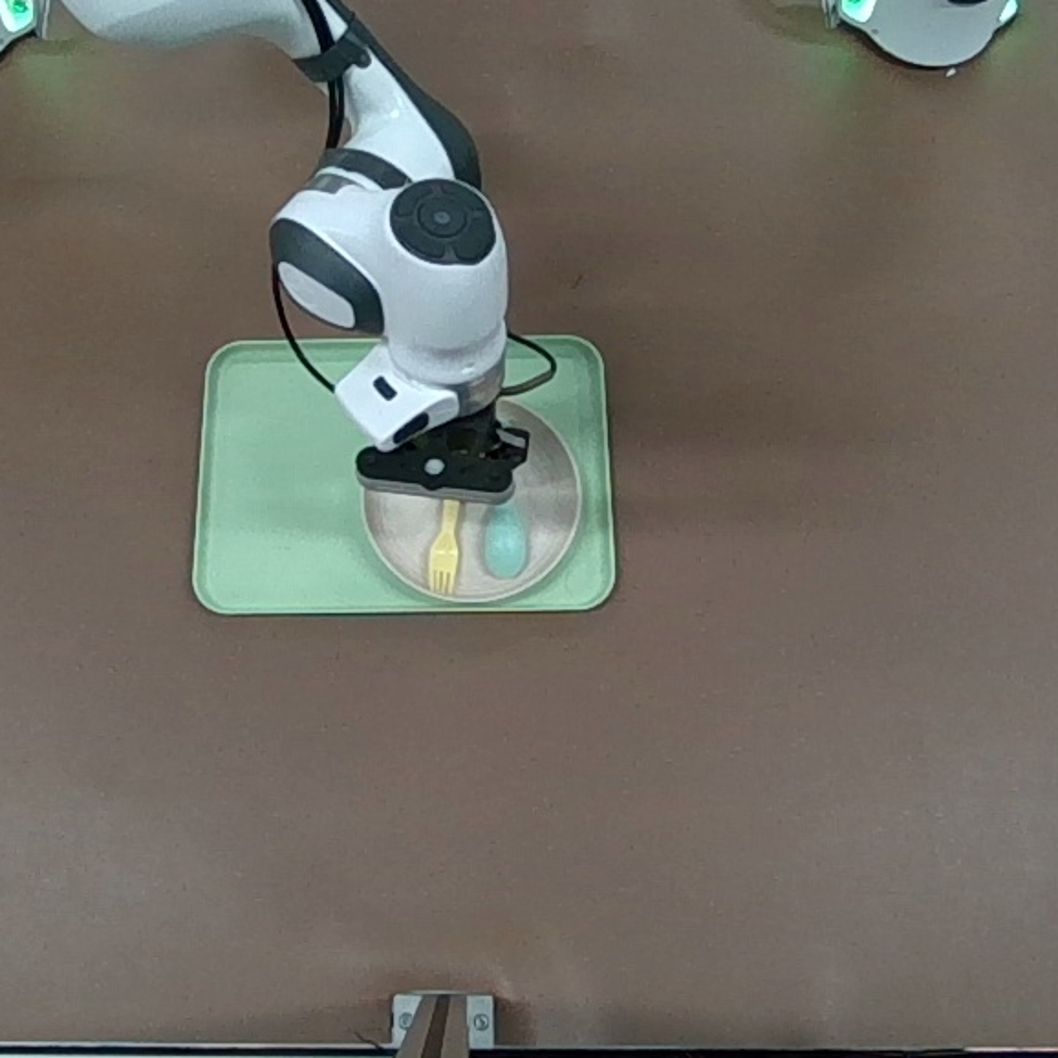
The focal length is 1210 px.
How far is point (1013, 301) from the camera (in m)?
1.188
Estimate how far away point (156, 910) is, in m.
1.004
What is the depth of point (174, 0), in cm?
74.6
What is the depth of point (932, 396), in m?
1.154
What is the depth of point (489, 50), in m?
1.289
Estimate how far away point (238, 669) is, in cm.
107.4
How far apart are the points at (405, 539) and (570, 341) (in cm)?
25.6
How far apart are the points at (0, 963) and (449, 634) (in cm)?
45.8
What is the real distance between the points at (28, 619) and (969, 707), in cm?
83.6
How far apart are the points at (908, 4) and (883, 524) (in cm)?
54.6
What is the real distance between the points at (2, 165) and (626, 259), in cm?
65.8
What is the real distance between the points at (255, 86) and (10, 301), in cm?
34.3
